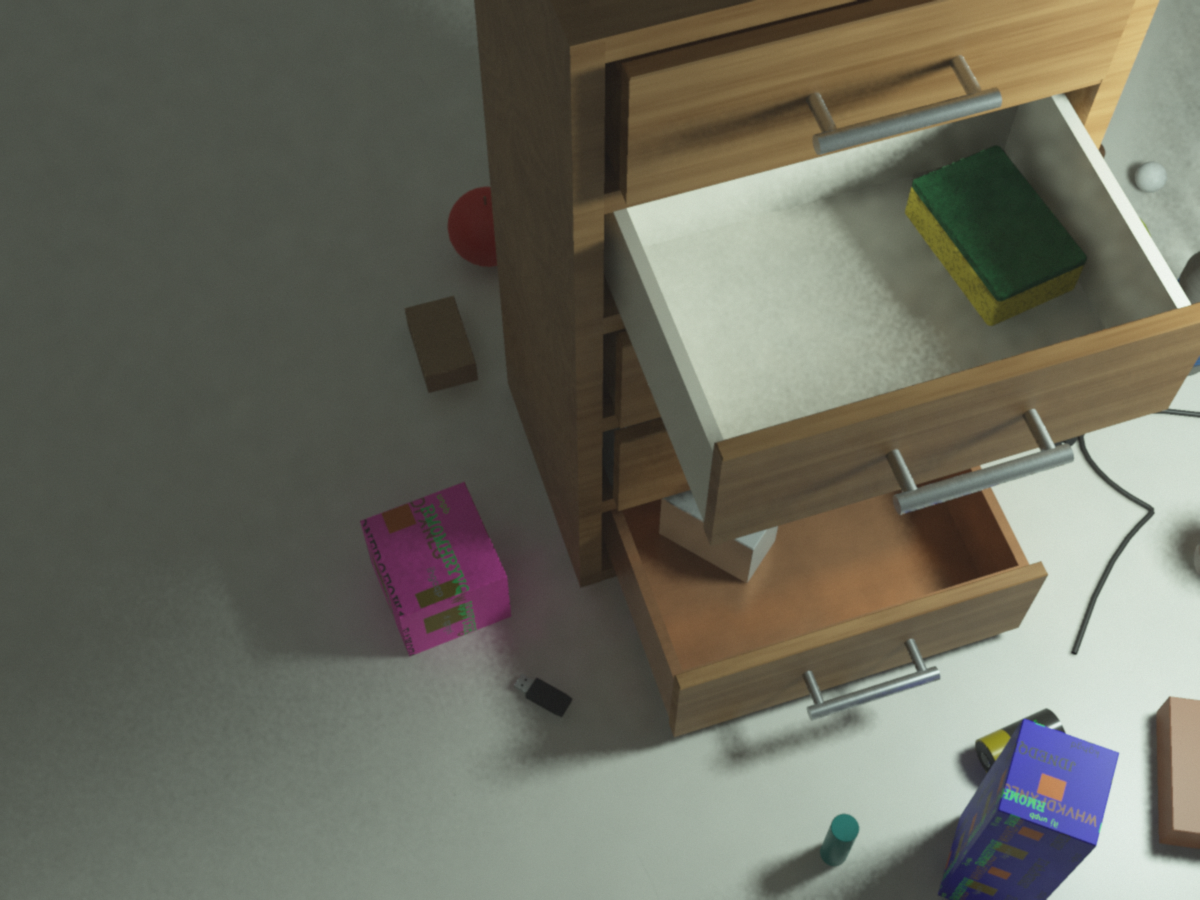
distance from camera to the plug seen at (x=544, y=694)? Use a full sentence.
The distance between the lens and the plug seen at (x=544, y=694) is 130 cm.
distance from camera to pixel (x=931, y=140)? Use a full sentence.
The distance between the lens and pixel (x=931, y=140) is 105 cm.
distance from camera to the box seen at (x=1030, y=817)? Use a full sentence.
The distance between the lens and the box seen at (x=1030, y=817) is 105 cm.
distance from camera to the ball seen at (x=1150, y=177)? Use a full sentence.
The distance between the lens and the ball seen at (x=1150, y=177) is 153 cm.
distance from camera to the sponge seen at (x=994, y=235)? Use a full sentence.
The distance between the lens and the sponge seen at (x=994, y=235) is 101 cm.
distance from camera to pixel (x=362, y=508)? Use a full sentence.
The distance between the lens and pixel (x=362, y=508) is 139 cm.
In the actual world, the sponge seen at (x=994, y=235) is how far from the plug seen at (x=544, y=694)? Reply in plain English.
Straight-line distance, the sponge seen at (x=994, y=235) to the plug seen at (x=544, y=694): 52 cm.
